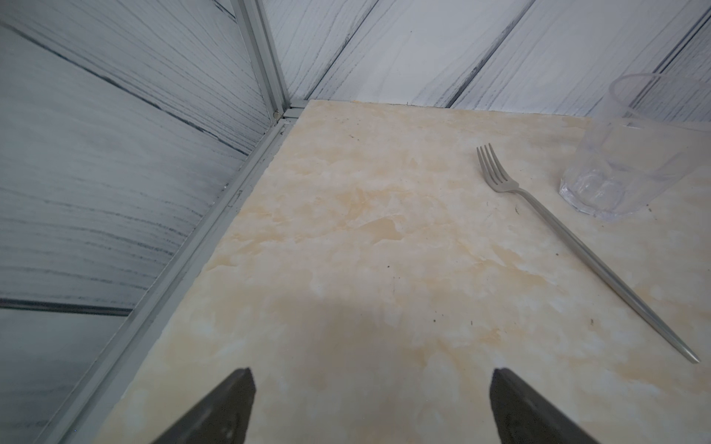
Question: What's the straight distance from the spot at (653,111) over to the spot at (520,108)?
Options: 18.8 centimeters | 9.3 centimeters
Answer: 18.8 centimeters

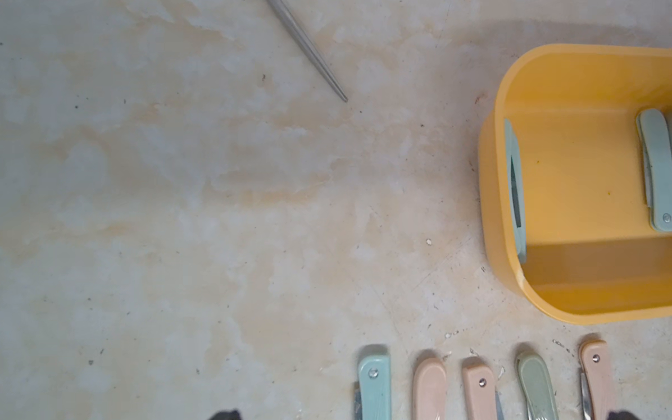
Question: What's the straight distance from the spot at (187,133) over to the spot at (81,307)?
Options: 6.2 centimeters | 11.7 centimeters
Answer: 11.7 centimeters

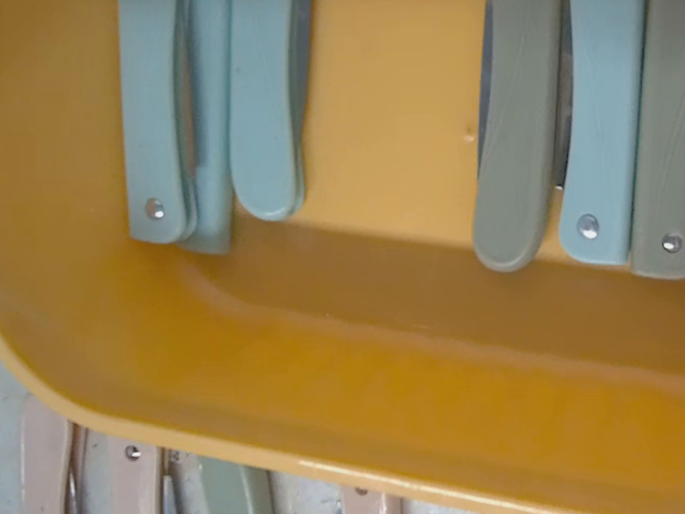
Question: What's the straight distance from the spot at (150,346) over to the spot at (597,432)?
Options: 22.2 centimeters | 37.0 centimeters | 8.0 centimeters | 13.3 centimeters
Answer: 13.3 centimeters

